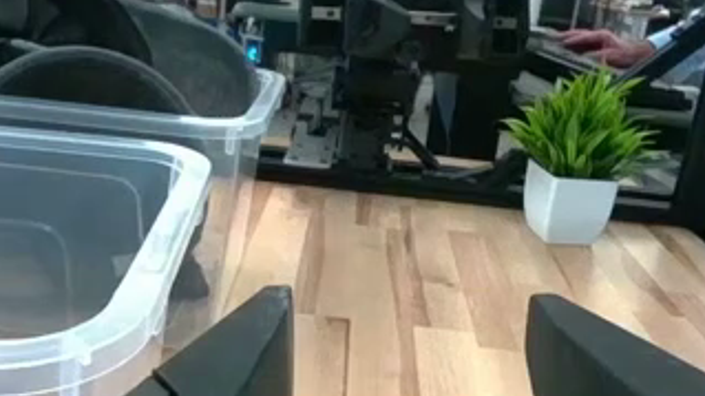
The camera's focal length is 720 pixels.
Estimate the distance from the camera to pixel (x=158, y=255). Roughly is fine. The scene depth at pixel (x=158, y=255) is 227 millimeters.
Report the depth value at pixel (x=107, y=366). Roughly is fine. The depth of pixel (x=107, y=366) is 183 millimeters.
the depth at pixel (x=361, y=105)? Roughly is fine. Looking through the camera, pixel (x=361, y=105) is about 747 millimeters away.
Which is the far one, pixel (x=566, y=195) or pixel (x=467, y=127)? From the camera's viewpoint, the farther of pixel (x=566, y=195) and pixel (x=467, y=127) is pixel (x=467, y=127).
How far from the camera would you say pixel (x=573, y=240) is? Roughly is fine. The distance between the lens and pixel (x=573, y=240) is 673 millimeters.
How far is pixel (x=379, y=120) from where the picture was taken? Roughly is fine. Relative to the camera, pixel (x=379, y=120) sits at a depth of 753 millimeters.
